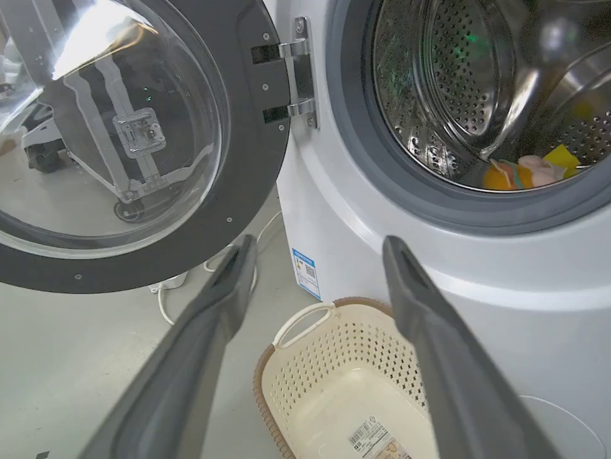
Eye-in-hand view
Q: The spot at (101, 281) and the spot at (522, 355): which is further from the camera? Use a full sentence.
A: As for the spot at (101, 281) and the spot at (522, 355), the farther away is the spot at (101, 281).
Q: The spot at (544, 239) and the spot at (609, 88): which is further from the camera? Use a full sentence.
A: As for the spot at (544, 239) and the spot at (609, 88), the farther away is the spot at (609, 88).
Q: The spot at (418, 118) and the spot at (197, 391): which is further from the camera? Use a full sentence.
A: As for the spot at (418, 118) and the spot at (197, 391), the farther away is the spot at (418, 118).
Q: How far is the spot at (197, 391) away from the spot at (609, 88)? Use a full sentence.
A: As the crow flies, the spot at (197, 391) to the spot at (609, 88) is 69.2 cm.
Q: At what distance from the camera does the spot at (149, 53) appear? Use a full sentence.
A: The spot at (149, 53) lies at roughly 29.8 cm from the camera.
